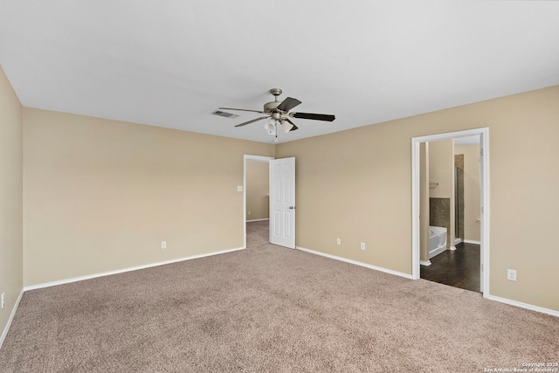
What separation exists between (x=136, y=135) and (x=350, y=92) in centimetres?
351

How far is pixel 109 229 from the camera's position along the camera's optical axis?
4.12 metres

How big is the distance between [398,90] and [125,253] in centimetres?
461

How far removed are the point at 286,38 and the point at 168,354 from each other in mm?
2657

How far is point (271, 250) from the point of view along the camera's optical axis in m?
5.63

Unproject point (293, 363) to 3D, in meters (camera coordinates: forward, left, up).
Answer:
(2.04, -0.11, -1.38)

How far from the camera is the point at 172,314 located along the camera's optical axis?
2.82 meters

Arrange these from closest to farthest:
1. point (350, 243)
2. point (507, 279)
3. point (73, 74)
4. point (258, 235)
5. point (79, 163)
point (73, 74) < point (507, 279) < point (79, 163) < point (350, 243) < point (258, 235)

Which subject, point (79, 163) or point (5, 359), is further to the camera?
point (79, 163)

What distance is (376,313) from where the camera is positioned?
9.34 feet

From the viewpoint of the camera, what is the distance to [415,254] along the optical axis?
3.90m

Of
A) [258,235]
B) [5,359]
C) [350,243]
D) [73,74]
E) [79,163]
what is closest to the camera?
[5,359]

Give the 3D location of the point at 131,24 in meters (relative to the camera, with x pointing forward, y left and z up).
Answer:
(1.73, 0.97, 1.07)

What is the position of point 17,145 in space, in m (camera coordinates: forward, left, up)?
(3.16, 3.15, 0.49)

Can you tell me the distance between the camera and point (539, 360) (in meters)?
2.08

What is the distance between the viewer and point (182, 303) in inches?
122

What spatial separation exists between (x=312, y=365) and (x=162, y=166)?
394cm

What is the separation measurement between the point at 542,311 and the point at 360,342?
2216 mm

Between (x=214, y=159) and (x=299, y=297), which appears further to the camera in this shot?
(x=214, y=159)

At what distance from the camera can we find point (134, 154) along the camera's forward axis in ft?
14.4

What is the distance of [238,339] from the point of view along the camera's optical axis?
2367 mm

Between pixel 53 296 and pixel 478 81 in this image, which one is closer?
pixel 478 81

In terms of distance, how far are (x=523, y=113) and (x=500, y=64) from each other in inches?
43.4
